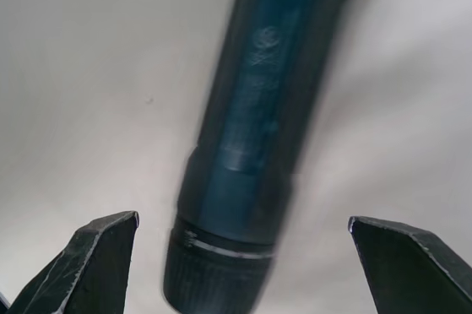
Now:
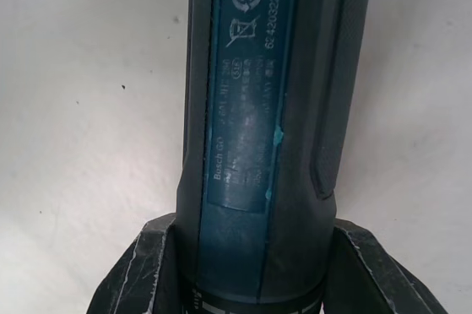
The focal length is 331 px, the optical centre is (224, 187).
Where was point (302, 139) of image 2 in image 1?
[288, 133]
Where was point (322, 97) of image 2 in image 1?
[301, 108]
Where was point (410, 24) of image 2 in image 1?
[363, 71]
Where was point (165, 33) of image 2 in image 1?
[196, 68]
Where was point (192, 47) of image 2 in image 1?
[220, 73]
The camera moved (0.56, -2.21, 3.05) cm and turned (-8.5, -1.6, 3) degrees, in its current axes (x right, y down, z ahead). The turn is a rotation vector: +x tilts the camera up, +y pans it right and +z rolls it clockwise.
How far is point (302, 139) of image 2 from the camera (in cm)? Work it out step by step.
Match in image 1: (288, 133)
Lens distortion: small
With the camera's turn undone = (288, 133) rotated by (8.5, 1.6, -3) degrees = (296, 77)
Disparity in y = 77 - 139 = -62 px
Pixels from centre = 77 - 187 = -110 px
Depth = (focal length · move down - pixels from centre · move ahead) / disparity = (331 · (-2.21) - (-110) · 3.05) / (-62) = (-731.51 - (-335.5)) / (-62) = -396.01 / (-62) = 6.4 cm
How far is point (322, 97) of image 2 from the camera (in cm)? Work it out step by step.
Match in image 1: (301, 108)
Lens distortion: small
With the camera's turn undone = (301, 108) rotated by (8.5, 1.6, -3) degrees = (309, 49)
Disparity in y = 49 - 97 = -48 px
Pixels from centre = 49 - 187 = -138 px
Depth = (focal length · move down - pixels from centre · move ahead) / disparity = (331 · (-2.21) - (-138) · 3.05) / (-48) = (-731.51 - (-420.9)) / (-48) = -310.61 / (-48) = 6.5 cm
